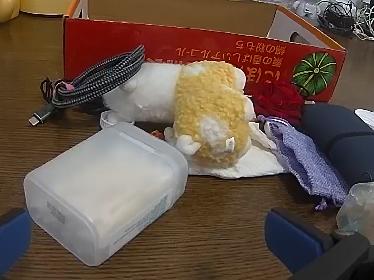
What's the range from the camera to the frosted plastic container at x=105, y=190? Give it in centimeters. 19.5 cm
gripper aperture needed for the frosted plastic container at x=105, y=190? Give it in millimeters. 65 mm
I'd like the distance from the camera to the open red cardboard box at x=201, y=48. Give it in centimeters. 37.6 cm
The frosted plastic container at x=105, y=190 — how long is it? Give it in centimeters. 9.1 cm
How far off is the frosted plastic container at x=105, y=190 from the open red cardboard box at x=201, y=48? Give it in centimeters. 22.8 cm
